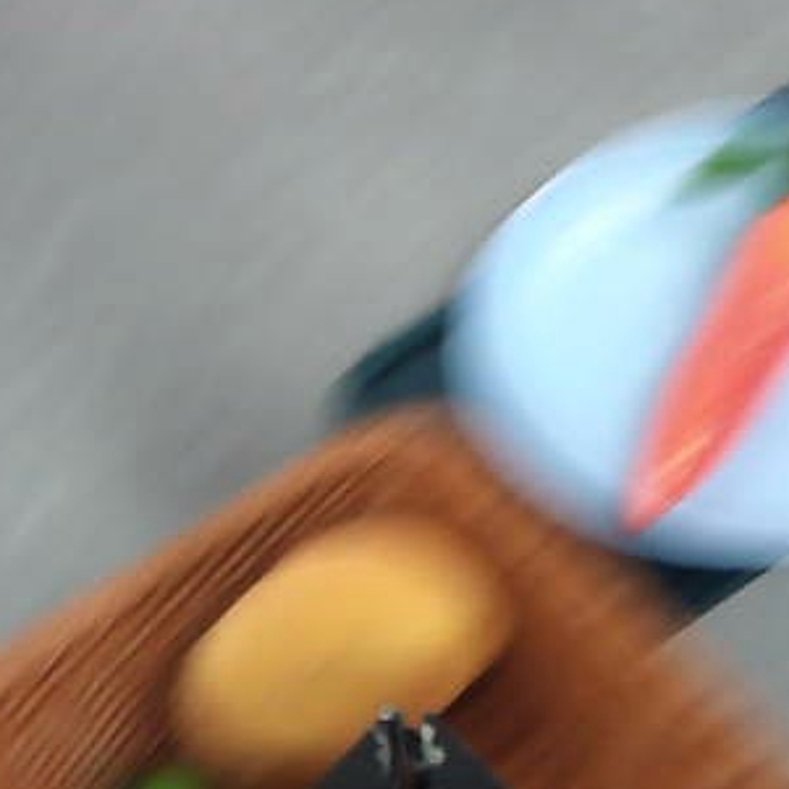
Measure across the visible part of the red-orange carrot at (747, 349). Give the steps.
Actual size: about 3.5 cm
Edge pixels: (703, 317), (779, 372)
Size in the image = sqrt((779 - 703)^2 + (372 - 317)^2) = 94 px
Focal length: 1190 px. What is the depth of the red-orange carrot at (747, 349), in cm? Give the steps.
Depth = focal length * actual size / size in the image = 1190 * 3.5 / 94 = 44.3 cm
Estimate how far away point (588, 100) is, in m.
0.543
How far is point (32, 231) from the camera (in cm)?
56.1
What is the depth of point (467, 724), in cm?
38.6
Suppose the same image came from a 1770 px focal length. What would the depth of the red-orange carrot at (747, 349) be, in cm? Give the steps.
Depth = focal length * actual size / size in the image = 1770 * 3.5 / 94 = 65.9 cm
